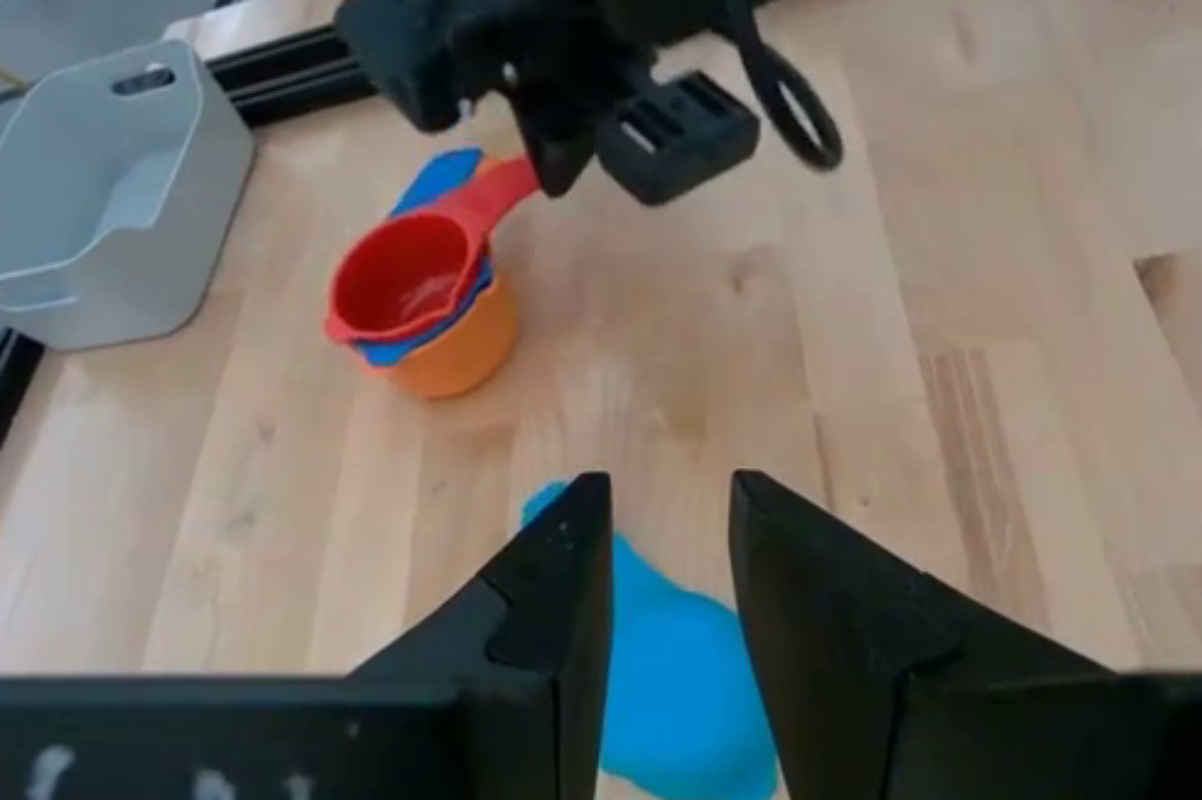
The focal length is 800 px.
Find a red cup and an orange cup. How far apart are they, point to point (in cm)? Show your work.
Red cup: at (405, 276), depth ~ 40.2 cm
Orange cup: at (459, 357), depth ~ 37.7 cm
Gap in the image plane ~ 5.2 cm
Depth gap = 40.2 - 37.7 = 2.5 cm
Distance = sqrt(gap in the image plane**2 + depth gap**2) = sqrt(5.2**2 + 2.5**2) = 5.8 cm
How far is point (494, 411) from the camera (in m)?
0.393
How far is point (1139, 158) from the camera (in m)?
0.357
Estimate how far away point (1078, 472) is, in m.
0.298
